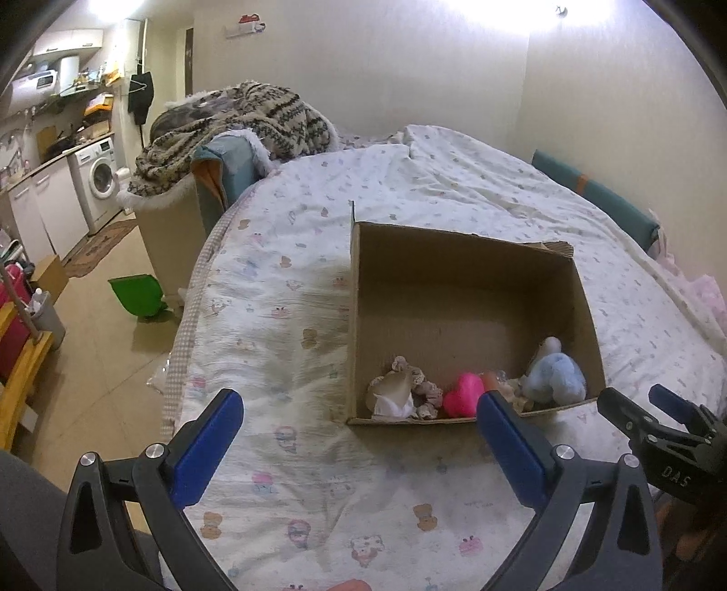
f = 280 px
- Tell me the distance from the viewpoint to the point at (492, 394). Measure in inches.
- ~3.9 in
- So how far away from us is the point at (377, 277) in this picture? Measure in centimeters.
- ~33.8 cm
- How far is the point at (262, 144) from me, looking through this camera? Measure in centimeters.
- ~57.8 cm
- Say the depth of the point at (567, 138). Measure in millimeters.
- ~1031 mm
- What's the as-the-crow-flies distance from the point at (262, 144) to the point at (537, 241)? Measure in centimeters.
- ~76.9 cm
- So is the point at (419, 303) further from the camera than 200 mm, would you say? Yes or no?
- yes
